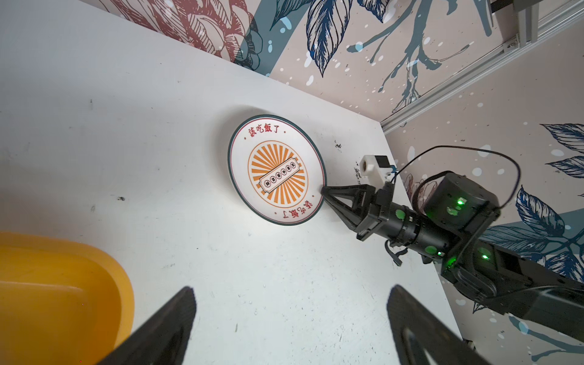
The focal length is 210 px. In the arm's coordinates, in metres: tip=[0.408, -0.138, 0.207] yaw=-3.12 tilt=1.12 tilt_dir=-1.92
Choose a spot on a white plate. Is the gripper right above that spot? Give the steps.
White plate: at (274, 161)
Going straight down, the gripper lands at: (182, 304)
Gap right in the picture ~ 0.090 m
Gap up in the picture ~ 0.196 m
Picture right, in the arm's axes = (cos(yaw), sin(yaw)) = (cos(-3.12), sin(-3.12)) = (-1.000, -0.022)
Picture up, in the arm's axes = (-sin(yaw), cos(yaw)) = (0.022, -1.000)
Move = gap right * picture right + gap up * picture up = 0.090 * (-1.000, -0.022) + 0.196 * (0.022, -1.000) = (-0.086, -0.198) m
New position = tip + move = (0.408, -0.138) + (-0.086, -0.198) = (0.322, -0.336) m
Distance to move = sqrt((-0.086)**2 + (-0.198)**2) = 0.216 m
Lined up (within 0.02 m)? 0.216 >= 0.02, so no
